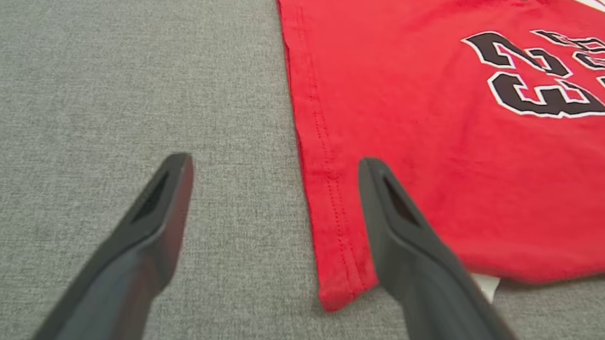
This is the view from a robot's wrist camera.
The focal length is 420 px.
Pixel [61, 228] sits 17.2 centimeters from the camera.
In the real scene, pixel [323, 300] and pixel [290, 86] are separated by 13.6 centimeters, point to point.
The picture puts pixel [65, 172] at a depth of 18.9 centimeters.
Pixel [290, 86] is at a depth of 25.3 centimeters.
